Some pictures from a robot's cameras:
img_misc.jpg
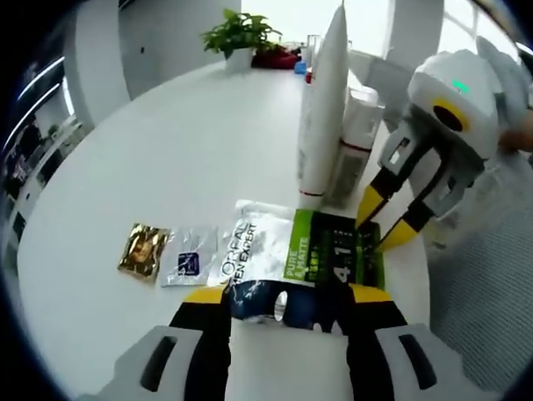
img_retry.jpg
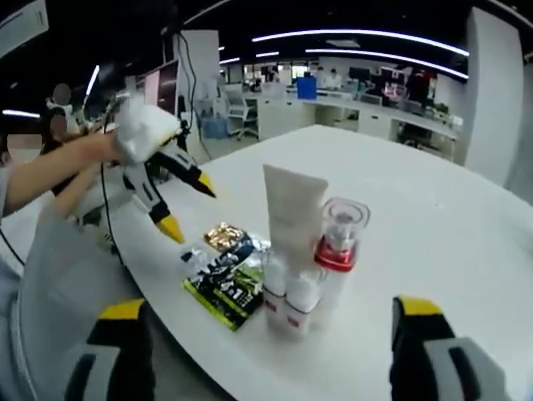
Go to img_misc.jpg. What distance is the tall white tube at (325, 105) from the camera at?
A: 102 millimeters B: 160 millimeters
A
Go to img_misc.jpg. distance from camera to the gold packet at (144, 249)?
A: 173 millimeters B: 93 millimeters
A
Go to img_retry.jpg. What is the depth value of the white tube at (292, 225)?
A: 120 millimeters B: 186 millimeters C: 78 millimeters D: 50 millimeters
B
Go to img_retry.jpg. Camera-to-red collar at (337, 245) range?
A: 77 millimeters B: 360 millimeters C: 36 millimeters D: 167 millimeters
D
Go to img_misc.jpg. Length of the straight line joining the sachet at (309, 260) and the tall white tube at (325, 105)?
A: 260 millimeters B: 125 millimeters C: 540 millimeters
B
